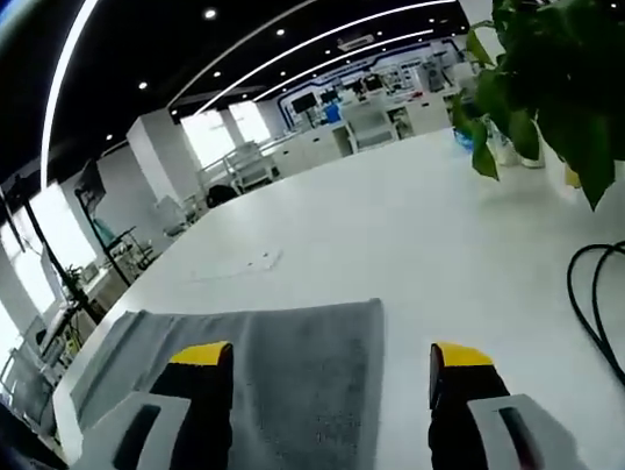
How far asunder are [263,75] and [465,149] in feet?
20.505

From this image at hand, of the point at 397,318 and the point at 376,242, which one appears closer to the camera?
the point at 397,318

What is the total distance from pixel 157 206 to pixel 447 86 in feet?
13.742

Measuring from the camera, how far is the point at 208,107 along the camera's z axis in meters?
5.346

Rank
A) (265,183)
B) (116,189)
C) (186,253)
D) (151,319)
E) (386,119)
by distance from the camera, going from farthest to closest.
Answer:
(116,189), (265,183), (386,119), (186,253), (151,319)

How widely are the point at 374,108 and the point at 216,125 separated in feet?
16.073

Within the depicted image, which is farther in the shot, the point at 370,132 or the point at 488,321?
the point at 370,132

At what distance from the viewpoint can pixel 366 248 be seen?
0.335 m

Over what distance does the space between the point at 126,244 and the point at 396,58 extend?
6.750 m

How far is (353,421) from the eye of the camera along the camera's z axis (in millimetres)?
144

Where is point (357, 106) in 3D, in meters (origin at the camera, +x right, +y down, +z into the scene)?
(0.457, -1.352, 2.311)

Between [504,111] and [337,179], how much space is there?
501mm

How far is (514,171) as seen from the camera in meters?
0.314

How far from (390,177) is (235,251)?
0.387 meters

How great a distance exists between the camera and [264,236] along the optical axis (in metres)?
0.539

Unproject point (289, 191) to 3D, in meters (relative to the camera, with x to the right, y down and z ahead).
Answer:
(-0.073, -0.140, 0.784)

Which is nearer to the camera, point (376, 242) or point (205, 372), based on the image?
point (205, 372)

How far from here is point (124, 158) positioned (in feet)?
13.044

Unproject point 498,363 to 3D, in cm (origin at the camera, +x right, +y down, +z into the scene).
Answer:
(13.8, 9.7, 12.5)

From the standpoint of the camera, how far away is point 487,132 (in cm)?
24.1

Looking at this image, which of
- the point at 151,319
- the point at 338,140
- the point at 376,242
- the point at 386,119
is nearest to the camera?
the point at 376,242

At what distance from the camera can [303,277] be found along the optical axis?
341 mm

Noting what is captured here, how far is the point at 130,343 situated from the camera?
1.226ft
